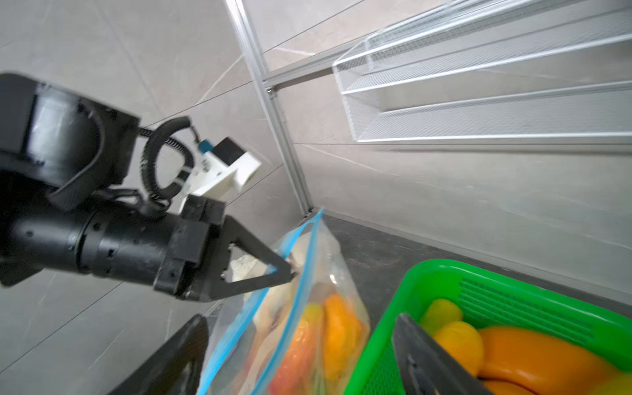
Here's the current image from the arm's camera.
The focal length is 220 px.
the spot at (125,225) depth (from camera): 158 millimeters
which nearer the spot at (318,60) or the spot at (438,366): the spot at (438,366)
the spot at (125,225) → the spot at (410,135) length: 357 millimeters
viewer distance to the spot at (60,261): 146 millimeters
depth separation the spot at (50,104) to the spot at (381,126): 261 millimeters
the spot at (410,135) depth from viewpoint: 337 millimeters
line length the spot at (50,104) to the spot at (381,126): 401 millimeters
